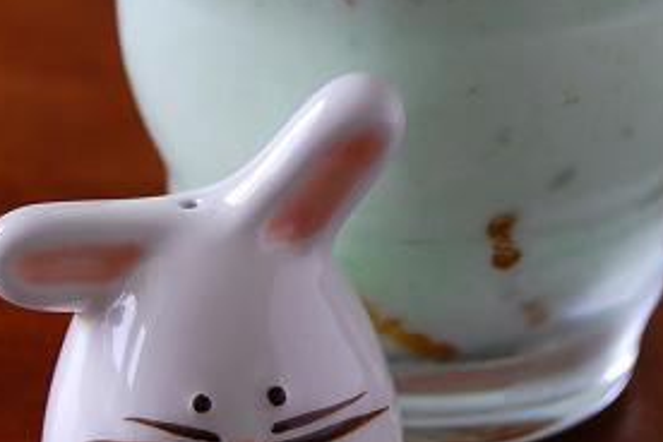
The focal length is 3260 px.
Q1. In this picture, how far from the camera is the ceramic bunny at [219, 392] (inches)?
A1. 12.7 inches

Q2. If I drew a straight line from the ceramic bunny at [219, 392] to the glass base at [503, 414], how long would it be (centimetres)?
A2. 5.5 centimetres

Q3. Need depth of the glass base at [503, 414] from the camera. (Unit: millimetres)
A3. 368 millimetres

